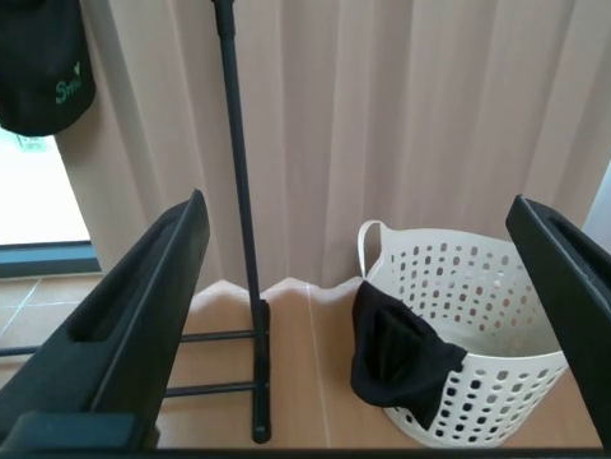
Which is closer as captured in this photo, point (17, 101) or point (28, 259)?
point (17, 101)

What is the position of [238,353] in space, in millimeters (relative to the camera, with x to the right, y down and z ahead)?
(-167, 315, 1056)

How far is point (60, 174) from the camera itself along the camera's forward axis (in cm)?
124.8

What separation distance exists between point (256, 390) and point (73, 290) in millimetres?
706

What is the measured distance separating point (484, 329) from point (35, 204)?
1344 millimetres

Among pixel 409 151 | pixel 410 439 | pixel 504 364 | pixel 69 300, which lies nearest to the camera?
pixel 504 364

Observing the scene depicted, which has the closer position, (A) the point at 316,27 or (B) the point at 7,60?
(B) the point at 7,60

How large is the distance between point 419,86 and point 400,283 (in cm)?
46.5

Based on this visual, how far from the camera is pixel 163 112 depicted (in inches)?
37.91

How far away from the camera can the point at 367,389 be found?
0.690 metres

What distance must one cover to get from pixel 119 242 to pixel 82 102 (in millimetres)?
407

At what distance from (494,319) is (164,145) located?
2.937ft

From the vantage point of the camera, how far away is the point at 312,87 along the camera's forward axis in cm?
95.9

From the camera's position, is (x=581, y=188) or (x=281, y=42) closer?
(x=281, y=42)

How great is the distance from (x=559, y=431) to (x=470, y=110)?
0.756 m

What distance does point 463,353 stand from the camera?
2.055 feet

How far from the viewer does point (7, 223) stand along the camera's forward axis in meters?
1.322

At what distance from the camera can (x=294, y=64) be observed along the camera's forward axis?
0.954 metres

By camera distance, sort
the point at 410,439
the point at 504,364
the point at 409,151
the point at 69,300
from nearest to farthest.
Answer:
the point at 504,364, the point at 410,439, the point at 409,151, the point at 69,300

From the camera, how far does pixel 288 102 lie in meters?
1.008

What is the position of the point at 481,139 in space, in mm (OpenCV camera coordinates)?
(457, -232, 1039)

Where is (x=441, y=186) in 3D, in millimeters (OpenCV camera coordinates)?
(371, -116, 1105)

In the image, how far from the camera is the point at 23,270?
1.313 metres
